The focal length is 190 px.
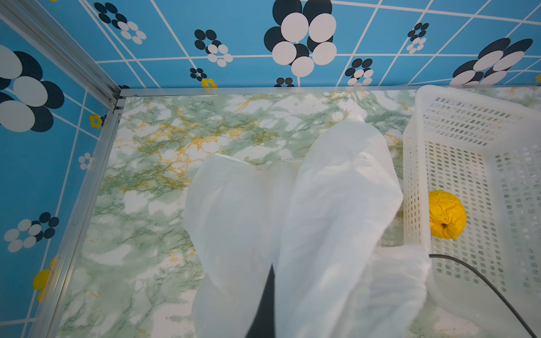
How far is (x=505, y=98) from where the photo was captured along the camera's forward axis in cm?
50.1

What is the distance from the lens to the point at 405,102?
476 millimetres

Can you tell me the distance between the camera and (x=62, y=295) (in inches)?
11.92

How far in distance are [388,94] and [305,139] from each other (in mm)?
254

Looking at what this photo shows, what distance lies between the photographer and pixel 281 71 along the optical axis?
18.31 inches

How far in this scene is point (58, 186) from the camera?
0.36 m

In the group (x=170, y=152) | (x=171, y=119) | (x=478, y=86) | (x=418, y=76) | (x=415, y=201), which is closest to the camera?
(x=415, y=201)

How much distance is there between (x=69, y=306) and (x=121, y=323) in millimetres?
87

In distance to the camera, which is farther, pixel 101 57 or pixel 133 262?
pixel 101 57

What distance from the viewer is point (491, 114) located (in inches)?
14.73

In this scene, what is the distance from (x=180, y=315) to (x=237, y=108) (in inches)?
14.82

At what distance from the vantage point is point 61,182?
36.8 cm

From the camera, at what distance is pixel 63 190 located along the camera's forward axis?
372mm

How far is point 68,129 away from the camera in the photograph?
0.38 metres

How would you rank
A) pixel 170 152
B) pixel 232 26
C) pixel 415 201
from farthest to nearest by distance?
pixel 170 152 → pixel 232 26 → pixel 415 201

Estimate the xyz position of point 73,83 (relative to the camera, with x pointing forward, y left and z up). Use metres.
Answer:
(0.393, 0.436, 0.143)

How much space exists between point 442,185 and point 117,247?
631mm

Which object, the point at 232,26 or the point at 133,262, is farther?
the point at 232,26

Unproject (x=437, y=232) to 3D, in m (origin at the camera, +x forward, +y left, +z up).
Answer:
(0.322, -0.264, -0.122)

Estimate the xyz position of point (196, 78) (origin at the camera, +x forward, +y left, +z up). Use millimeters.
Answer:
(463, 210, 180)

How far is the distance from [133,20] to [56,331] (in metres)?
0.48

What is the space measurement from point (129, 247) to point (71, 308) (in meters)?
0.10
